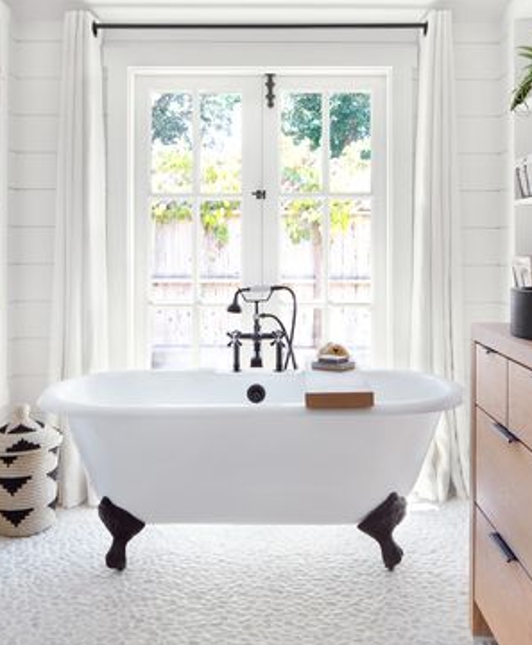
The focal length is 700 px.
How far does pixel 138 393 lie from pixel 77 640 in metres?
1.02

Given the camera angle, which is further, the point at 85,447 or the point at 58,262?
the point at 58,262

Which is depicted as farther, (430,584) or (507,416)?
(430,584)

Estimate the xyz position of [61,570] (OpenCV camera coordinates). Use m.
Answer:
(-0.73, 0.87, 2.66)

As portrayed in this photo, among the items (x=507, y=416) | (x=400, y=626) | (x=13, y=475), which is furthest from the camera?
(x=13, y=475)

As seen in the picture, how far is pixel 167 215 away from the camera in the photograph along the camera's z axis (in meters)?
3.35

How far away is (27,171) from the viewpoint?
10.5 ft

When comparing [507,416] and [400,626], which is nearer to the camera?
[507,416]

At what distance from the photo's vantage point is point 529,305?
1.70 metres

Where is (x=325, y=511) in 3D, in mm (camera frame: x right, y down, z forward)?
(208, 646, 2531)

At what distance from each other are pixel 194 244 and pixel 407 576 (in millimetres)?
1707

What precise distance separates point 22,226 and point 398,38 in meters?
1.95

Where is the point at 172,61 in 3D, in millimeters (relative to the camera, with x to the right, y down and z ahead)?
(-437, -1221, 3161)

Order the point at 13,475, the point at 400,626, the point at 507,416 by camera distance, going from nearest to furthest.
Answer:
the point at 507,416 < the point at 400,626 < the point at 13,475

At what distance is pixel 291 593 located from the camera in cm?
246

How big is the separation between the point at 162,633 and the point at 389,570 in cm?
82

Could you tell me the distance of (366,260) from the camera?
11.0ft

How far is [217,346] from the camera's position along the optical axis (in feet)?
11.2

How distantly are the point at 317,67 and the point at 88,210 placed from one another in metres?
1.24

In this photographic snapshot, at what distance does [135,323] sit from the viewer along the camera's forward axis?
338cm

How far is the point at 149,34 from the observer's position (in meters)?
3.14

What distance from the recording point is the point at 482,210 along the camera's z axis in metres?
3.15

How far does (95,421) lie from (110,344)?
900 mm
